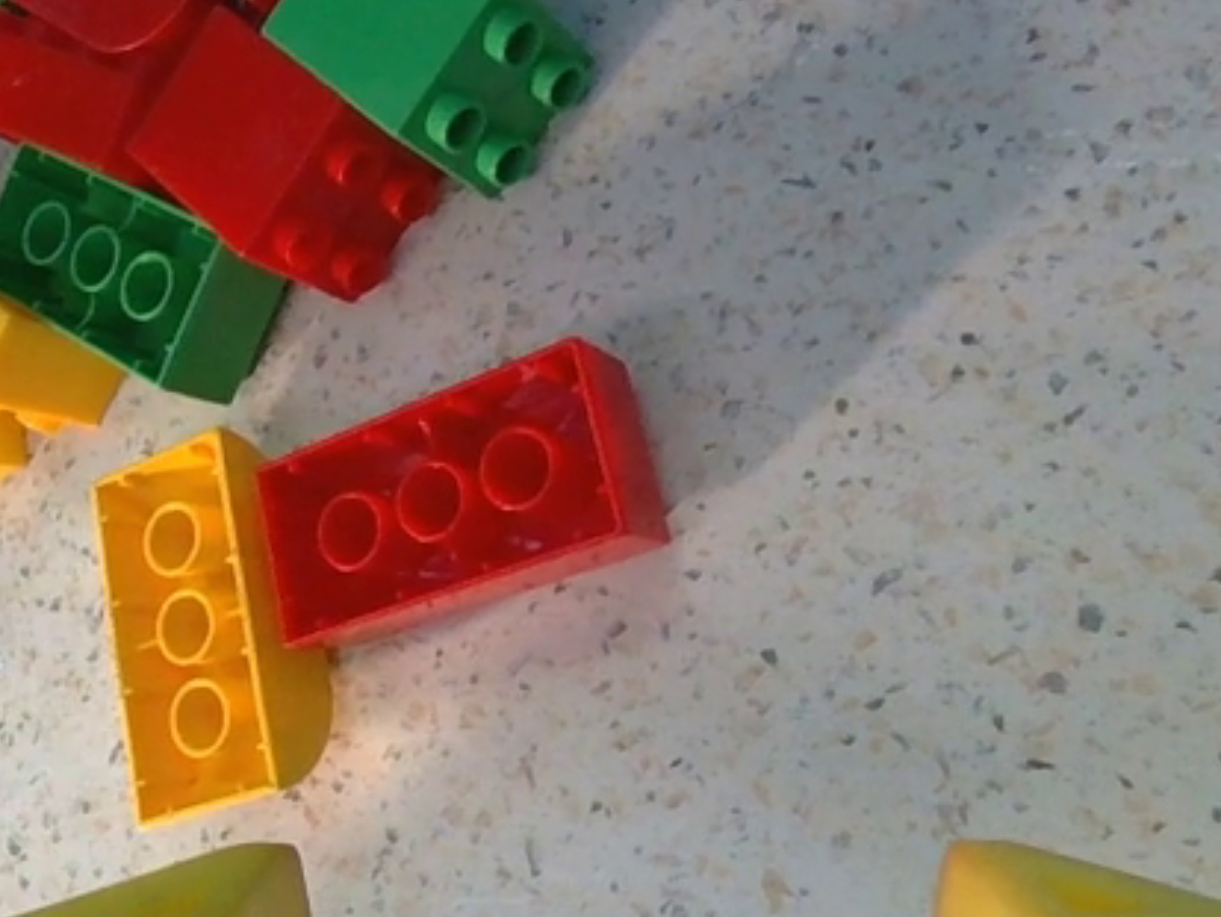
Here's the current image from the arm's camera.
Which side of the photo is the yellow lego at [222, 706] on, right or left?
=> left
From the camera's view, which side of the red lego at [502, 485] should I push, right or left, to slide it away from the yellow lego at [222, 706]?
=> left
If the image is covered over from the bottom upward, is the yellow lego at [222, 706] hidden before the red lego at [502, 485]?
=> yes
